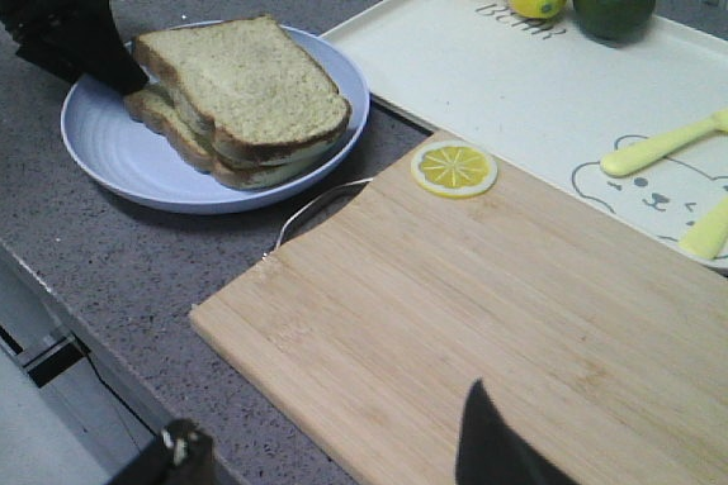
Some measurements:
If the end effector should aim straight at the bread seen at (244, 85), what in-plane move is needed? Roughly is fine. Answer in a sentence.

6 centimeters left and 5 centimeters up should do it.

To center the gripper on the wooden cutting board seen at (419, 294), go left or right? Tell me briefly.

Right, judging by the image.

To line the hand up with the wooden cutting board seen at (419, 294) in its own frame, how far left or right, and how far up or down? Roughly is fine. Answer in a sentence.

In gripper coordinates, pointing the fingers straight at the wooden cutting board seen at (419, 294) calls for a shift of 5 centimeters right and 6 centimeters down.

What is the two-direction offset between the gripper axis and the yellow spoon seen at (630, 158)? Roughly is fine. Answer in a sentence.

Go 22 centimeters right and 0 centimeters up.

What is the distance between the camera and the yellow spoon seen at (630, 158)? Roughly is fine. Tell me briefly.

45 centimeters or so.

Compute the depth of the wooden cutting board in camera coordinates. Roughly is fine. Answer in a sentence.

The camera is 36 centimeters from the wooden cutting board.

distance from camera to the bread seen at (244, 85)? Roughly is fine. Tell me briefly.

43 centimeters, roughly.

